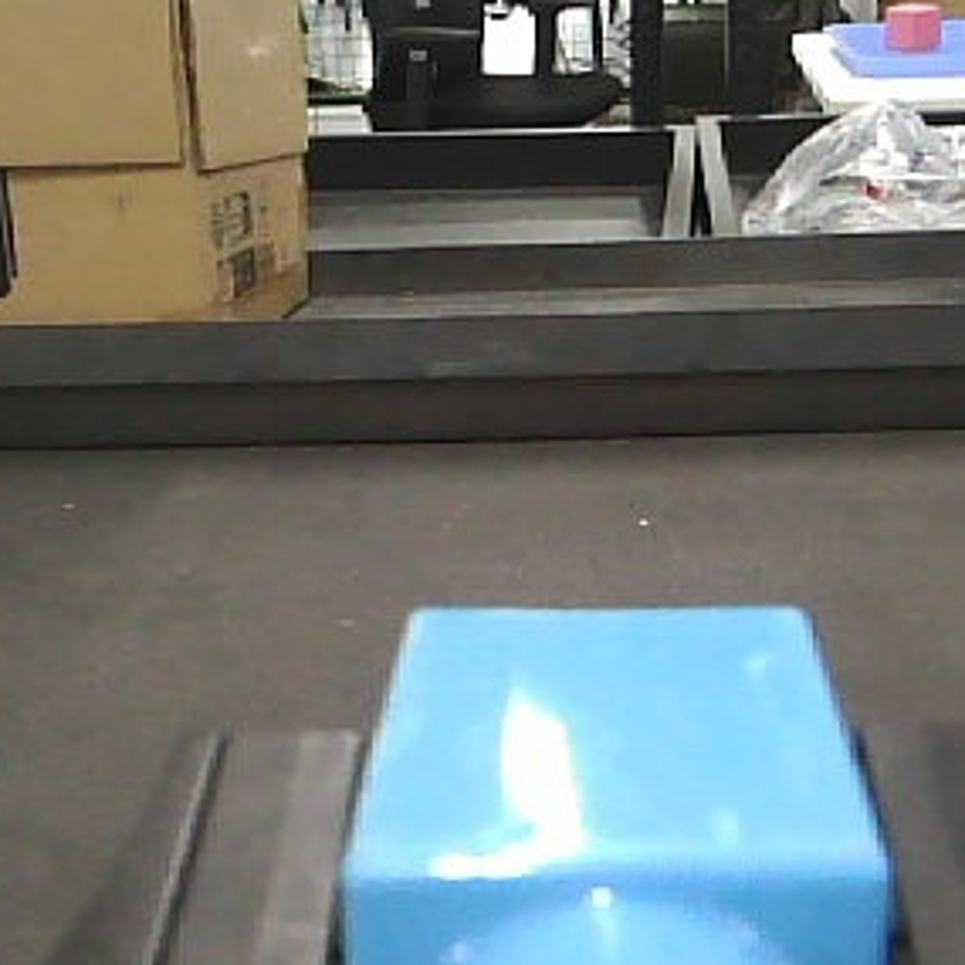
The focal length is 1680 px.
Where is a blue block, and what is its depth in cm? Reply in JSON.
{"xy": [614, 898], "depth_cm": 8.6}
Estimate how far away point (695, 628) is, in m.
0.11
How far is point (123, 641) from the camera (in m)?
0.75
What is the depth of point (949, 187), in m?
1.54
